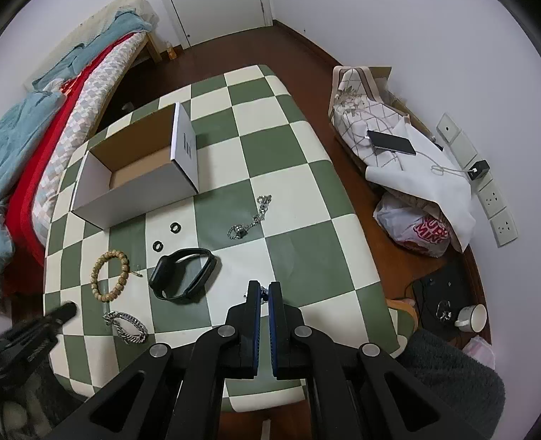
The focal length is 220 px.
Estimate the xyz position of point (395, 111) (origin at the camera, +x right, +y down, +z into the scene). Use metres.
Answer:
(0.444, -0.390, 0.620)

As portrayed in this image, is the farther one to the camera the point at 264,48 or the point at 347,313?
the point at 264,48

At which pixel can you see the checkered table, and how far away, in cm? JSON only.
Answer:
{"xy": [301, 218], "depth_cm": 23.4}

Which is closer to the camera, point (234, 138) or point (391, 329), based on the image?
point (391, 329)

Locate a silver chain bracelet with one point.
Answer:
[261,214]

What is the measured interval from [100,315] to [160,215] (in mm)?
168

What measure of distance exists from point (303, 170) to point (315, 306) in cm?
15.6

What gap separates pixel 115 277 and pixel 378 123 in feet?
2.511

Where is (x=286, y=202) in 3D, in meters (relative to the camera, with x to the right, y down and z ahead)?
(0.018, -0.020, 0.244)

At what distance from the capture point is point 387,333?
0.573 feet

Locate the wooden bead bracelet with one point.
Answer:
[111, 274]

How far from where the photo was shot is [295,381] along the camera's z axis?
6.54 inches

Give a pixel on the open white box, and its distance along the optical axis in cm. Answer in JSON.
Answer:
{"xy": [141, 175], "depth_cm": 20.0}

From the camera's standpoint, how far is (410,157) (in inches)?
20.45

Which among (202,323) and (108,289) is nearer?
(202,323)

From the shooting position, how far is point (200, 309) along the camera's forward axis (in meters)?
0.206

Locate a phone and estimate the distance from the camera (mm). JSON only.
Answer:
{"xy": [390, 143], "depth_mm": 545}

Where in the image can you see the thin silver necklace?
[264,293]

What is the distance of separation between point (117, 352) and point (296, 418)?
0.551 m

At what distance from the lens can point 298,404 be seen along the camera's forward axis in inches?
18.00

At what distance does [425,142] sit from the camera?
1.759ft

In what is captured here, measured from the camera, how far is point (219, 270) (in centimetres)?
22.1

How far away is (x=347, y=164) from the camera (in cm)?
77.1
